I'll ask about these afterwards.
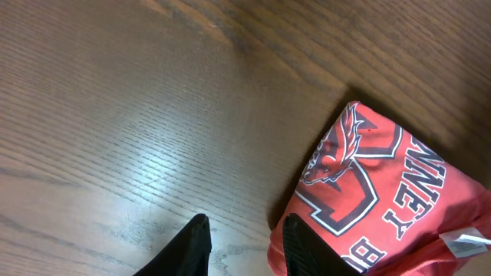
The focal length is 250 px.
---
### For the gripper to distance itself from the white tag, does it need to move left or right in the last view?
left

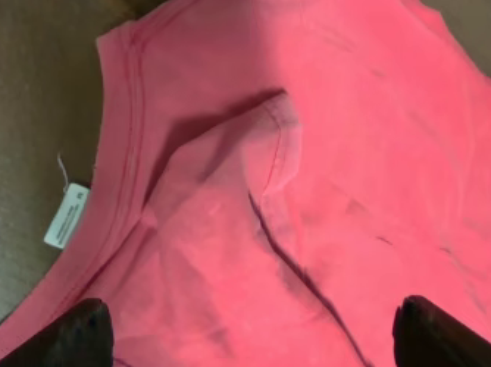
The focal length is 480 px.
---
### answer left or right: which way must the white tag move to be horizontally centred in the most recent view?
right

